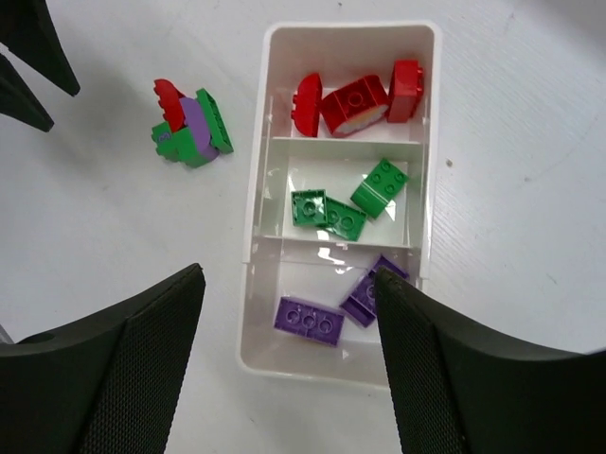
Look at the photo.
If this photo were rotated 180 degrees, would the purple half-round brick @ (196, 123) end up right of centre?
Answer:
yes
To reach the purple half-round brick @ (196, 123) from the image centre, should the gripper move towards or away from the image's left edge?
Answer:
towards
